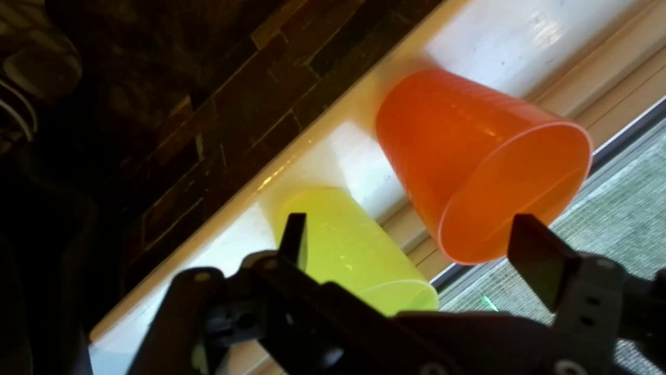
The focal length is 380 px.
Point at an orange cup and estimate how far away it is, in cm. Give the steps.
Pixel: (489, 157)
Edge pixels: (410, 199), (537, 107)
Apparent size = sqrt((537 - 410)**2 + (199 - 107)**2) = 157 px
True size ~ 6.5 cm
Depth = focal length * true size / apparent size = 380 * 6.5 / 157 = 15.7 cm
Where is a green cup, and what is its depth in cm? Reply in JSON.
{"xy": [352, 257], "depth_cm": 18.3}
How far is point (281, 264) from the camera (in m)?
0.116
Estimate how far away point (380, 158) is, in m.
0.237
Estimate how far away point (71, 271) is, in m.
0.271
